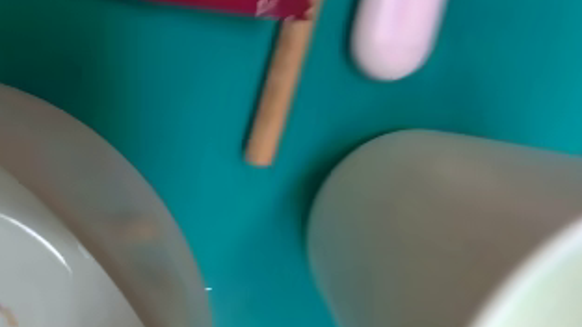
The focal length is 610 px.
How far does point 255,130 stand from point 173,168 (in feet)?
0.08

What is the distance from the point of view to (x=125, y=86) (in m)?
0.15

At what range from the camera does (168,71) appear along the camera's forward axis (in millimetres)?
149

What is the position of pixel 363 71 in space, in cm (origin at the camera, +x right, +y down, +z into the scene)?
(1.8, -2.3, 16.2)

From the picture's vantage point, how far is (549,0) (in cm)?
17.8

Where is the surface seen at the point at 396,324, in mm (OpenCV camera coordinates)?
(19, 30, 112)

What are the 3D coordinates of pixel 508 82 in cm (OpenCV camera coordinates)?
(6.0, -2.2, 18.1)

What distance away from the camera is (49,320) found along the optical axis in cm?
13.7

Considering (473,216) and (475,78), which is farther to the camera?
(475,78)

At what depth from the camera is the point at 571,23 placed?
183 mm

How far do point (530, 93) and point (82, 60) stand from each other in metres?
0.12

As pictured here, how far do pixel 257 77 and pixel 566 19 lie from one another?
0.09 m

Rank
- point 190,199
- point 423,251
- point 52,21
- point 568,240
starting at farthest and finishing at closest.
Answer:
point 190,199 → point 52,21 → point 423,251 → point 568,240

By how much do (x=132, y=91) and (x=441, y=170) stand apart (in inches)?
2.95

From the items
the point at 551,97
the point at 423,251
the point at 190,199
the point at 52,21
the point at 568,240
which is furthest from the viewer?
the point at 551,97

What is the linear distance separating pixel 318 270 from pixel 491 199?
0.06 m

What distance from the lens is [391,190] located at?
0.14 metres

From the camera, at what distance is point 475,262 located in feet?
0.33

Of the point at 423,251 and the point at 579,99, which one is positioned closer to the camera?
the point at 423,251

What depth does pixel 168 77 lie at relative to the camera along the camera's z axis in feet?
0.49

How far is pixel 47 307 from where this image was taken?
13.7 cm

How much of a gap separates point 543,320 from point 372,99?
0.07 meters

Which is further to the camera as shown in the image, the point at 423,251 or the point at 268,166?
the point at 268,166
